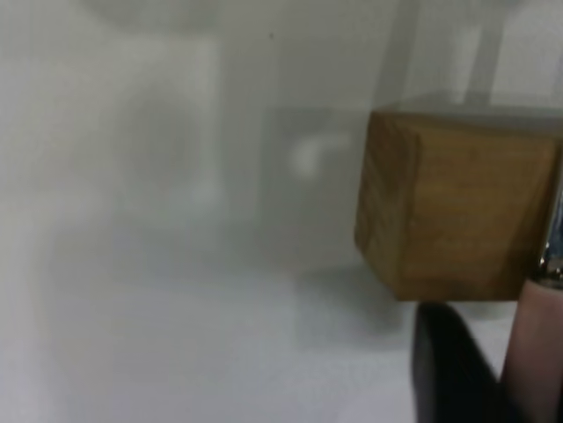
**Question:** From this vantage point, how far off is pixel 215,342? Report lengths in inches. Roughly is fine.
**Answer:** about 5in

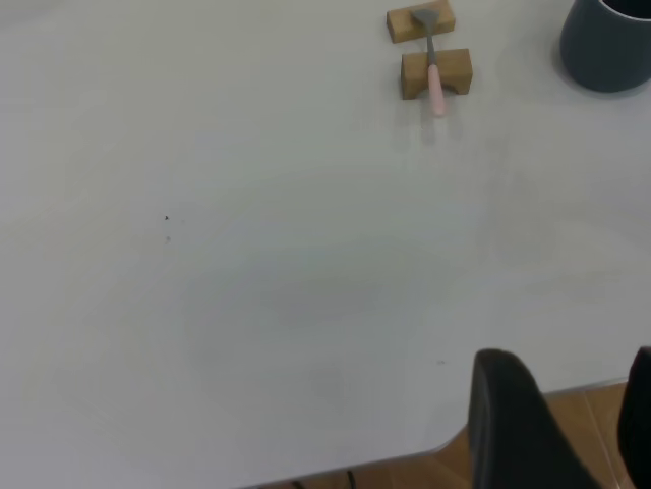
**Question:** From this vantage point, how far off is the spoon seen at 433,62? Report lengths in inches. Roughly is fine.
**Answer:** about 22in

